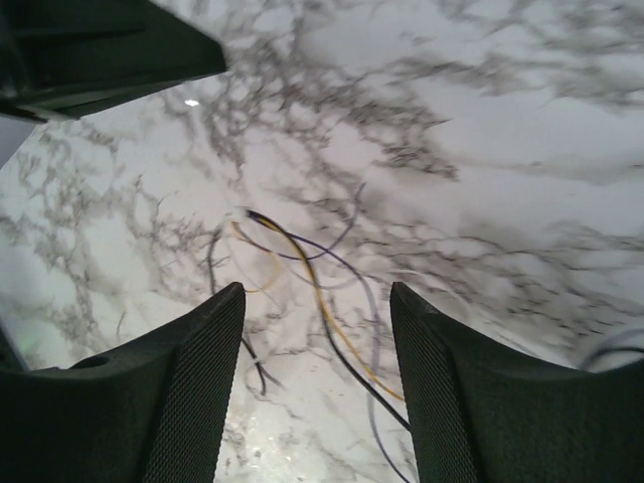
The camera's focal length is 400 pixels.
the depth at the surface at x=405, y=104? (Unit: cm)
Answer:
Estimated at 34.7 cm.
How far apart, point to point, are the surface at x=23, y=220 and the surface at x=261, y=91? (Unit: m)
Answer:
Somewhere around 0.352 m.
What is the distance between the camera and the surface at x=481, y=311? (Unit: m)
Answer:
Depth: 0.272 m.
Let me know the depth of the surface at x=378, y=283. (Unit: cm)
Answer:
Roughly 30.4 cm from the viewpoint.
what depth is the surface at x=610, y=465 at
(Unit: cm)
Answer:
The depth is 3.8 cm.
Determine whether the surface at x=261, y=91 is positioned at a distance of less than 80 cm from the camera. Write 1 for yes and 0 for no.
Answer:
1
